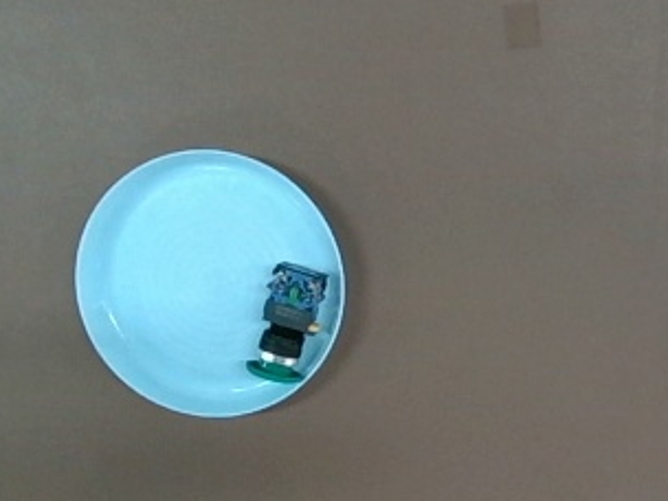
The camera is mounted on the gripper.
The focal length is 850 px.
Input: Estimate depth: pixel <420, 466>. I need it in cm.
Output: 60.7 cm or so.
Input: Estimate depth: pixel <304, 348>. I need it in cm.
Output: 59.8 cm or so.
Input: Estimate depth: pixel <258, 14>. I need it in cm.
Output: 60.0 cm or so.
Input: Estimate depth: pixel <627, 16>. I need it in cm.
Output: 55.7 cm or so.
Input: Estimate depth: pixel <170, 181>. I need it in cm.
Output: 61.6 cm or so.
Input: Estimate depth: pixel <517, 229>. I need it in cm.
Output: 58.2 cm or so.
